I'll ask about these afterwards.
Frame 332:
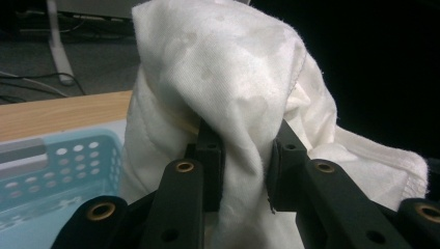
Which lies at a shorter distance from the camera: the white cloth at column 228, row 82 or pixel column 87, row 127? white cloth at column 228, row 82
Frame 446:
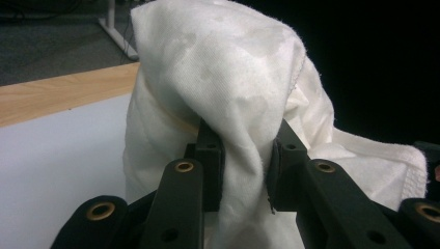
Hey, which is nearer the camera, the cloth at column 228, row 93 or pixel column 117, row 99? cloth at column 228, row 93
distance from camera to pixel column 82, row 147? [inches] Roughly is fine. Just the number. 11
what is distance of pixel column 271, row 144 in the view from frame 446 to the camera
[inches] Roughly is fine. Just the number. 3
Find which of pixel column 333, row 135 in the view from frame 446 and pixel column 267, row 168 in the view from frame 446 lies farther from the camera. pixel column 333, row 135 in the view from frame 446
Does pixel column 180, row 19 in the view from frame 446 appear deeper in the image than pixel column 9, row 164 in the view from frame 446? Nope.
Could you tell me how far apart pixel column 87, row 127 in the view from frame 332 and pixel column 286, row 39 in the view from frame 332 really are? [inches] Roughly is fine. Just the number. 14
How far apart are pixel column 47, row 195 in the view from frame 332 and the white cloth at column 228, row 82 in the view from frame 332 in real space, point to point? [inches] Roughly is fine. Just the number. 11
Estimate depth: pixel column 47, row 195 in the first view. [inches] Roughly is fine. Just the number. 10
